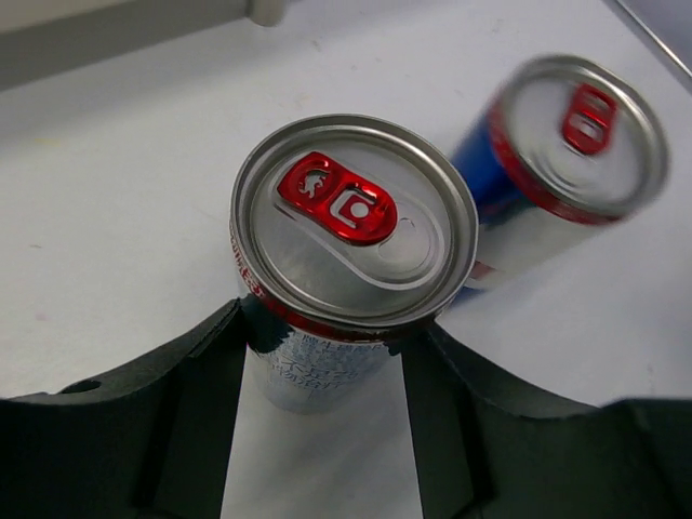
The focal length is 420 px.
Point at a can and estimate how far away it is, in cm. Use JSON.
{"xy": [354, 218], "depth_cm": 8.4}
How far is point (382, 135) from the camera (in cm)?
9.4
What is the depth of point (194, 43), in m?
0.260
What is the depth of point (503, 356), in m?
0.232
